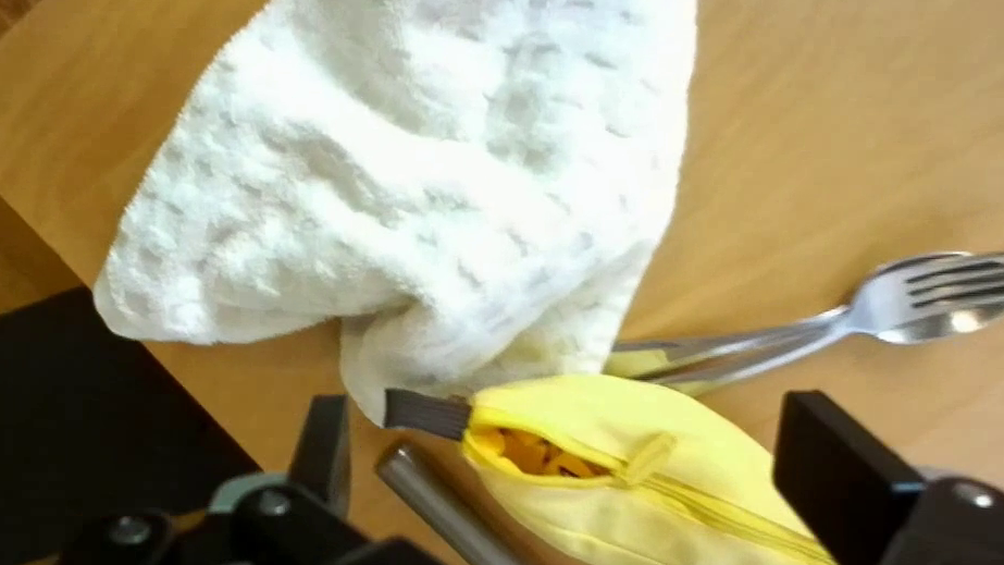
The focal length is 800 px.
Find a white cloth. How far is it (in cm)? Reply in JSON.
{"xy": [410, 181], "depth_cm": 27.1}
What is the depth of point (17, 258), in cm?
117.2
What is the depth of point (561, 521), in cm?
33.1
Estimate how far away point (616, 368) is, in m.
0.369
